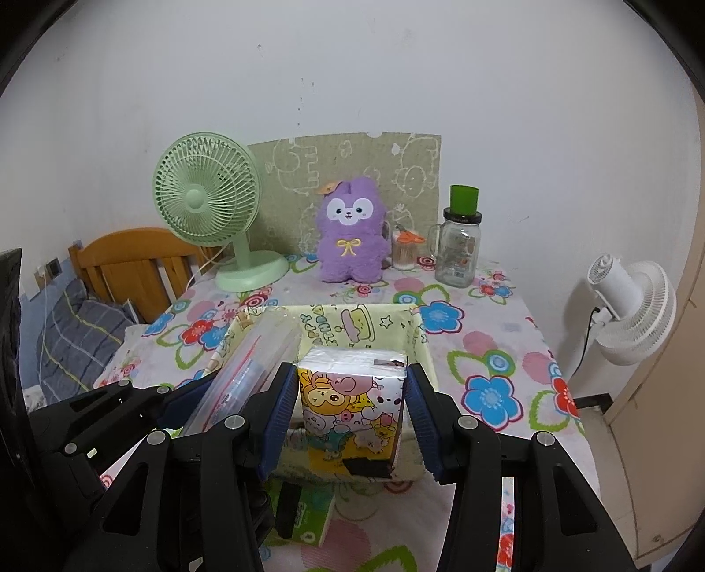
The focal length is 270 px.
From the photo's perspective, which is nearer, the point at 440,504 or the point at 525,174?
the point at 440,504

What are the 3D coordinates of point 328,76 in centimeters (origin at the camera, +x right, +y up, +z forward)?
(-4.6, 47.7, 42.6)

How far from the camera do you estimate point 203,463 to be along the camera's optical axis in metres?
0.057

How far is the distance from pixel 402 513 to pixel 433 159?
600 millimetres

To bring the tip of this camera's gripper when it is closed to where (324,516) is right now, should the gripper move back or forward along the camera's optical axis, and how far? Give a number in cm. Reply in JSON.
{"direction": "forward", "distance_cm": 3.8}

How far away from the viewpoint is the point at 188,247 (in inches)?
25.96

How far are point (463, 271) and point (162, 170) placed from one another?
578 mm

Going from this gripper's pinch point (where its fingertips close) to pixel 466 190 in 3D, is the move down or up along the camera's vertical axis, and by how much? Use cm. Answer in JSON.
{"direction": "up", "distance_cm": 22.6}

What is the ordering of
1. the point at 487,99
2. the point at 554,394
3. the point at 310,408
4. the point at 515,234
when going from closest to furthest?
the point at 310,408 < the point at 554,394 < the point at 487,99 < the point at 515,234

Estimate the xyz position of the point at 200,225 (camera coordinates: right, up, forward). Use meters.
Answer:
(-0.261, 0.133, 0.410)

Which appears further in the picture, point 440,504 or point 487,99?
point 487,99

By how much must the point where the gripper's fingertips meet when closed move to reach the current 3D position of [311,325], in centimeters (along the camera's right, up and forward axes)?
(-4.4, 1.0, 16.4)

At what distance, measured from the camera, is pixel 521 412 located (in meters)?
0.254

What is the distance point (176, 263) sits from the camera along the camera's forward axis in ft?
2.296

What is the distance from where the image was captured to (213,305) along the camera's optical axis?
0.488 metres

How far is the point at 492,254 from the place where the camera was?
0.588 metres

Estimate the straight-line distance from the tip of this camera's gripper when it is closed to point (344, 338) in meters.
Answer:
0.171

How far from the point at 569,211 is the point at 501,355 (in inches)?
18.73

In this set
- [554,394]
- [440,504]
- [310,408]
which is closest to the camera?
[310,408]

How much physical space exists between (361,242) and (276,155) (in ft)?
0.971

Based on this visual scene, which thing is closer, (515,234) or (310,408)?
(310,408)

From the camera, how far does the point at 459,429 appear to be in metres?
0.072

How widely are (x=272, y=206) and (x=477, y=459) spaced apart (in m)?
0.654

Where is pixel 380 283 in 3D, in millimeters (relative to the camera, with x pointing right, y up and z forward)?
(57, 34, 520)

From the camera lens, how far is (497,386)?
0.958 ft

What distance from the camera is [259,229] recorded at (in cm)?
64.7

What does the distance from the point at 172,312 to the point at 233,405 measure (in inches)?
18.79
